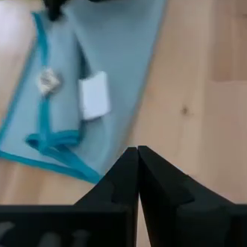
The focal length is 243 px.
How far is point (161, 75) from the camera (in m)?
0.21
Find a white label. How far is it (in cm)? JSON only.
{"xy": [94, 96], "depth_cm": 22.2}
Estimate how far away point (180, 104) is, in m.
0.20
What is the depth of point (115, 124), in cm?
21.1
